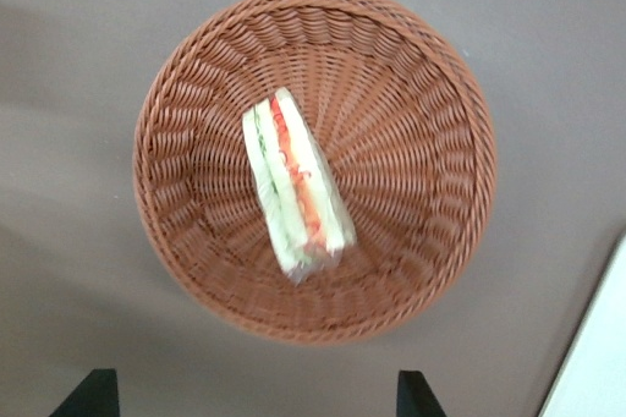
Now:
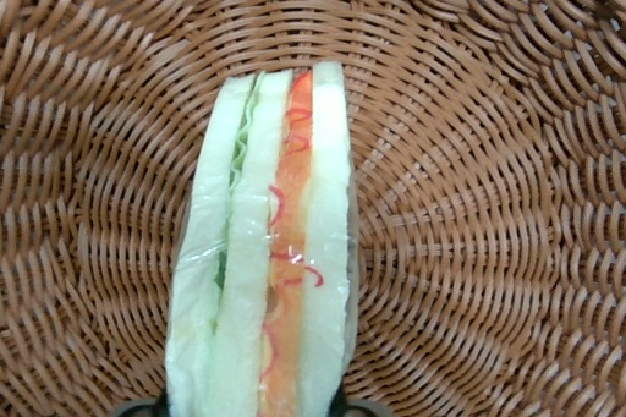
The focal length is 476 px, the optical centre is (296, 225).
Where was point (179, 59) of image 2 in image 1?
[217, 114]
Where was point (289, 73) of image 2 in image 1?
[267, 100]
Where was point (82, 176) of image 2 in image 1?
[196, 186]
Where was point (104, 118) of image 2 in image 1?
[195, 154]
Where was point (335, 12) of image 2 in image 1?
[275, 62]
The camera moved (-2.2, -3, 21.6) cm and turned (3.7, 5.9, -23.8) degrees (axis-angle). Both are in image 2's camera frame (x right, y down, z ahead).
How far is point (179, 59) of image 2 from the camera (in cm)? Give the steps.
Match in image 1: (217, 114)
Lens distortion: small
Corrected for the turn = (217, 114) rotated by (-3.7, -5.9, 23.8) degrees = (214, 111)
Disparity in y = 111 − 59 = 52 px
Pixels from centre = 111 − 225 = -114 px
Depth = (focal length × move down − pixels from centre × move ahead) ÷ disparity = (476 × (-3) − (-114) × 21.6) ÷ 52 = (-1428 − (-2462.4)) ÷ 52 = 1034.4 ÷ 52 = 19.9 cm
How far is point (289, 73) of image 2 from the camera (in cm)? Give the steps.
Match in image 1: (267, 100)
Lens distortion: small
Corrected for the turn = (267, 100) rotated by (-3.7, -5.9, 23.8) degrees = (266, 120)
Disparity in y = 120 − 73 = 47 px
Pixels from centre = 120 − 225 = -105 px
Depth = (focal length × move down − pixels from centre × move ahead) ÷ disparity = (476 × (-3) − (-105) × 21.6) ÷ 47 = (-1428 − (-2268)) ÷ 47 = 840 ÷ 47 = 17.9 cm
